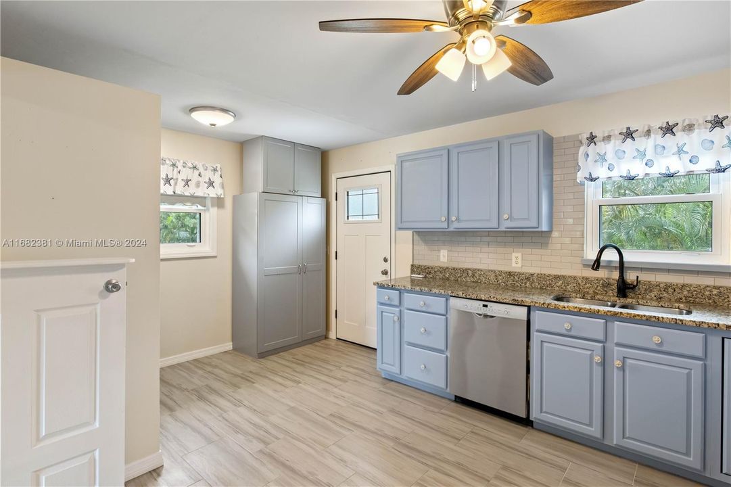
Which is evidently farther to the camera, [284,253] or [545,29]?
[284,253]

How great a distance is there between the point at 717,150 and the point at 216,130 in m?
3.97

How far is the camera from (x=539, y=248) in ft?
9.76

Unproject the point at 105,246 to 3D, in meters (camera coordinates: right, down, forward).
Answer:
(-1.36, 0.02, 1.90)

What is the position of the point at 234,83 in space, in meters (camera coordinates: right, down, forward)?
(-0.90, -1.11, 2.51)

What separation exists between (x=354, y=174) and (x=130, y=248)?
272cm

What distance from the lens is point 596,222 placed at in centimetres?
275

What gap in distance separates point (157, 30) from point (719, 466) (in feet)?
12.0

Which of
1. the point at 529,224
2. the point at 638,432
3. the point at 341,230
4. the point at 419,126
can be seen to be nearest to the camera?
the point at 638,432

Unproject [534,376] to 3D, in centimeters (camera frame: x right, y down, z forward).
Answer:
(113, 89, 243)

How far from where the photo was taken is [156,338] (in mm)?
2090

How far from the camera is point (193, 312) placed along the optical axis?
3.80 meters

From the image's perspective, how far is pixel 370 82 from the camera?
2516mm

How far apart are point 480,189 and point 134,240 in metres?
2.46

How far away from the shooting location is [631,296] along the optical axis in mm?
2531

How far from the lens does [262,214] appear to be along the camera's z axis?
3812mm

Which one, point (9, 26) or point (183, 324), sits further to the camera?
point (183, 324)

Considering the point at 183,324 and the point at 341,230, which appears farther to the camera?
the point at 341,230

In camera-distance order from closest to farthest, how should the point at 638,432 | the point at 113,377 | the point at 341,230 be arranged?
the point at 113,377 → the point at 638,432 → the point at 341,230

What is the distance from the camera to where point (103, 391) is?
1.64 meters

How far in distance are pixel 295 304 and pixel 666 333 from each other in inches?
129

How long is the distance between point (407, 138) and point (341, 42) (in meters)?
1.96

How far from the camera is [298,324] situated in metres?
4.20
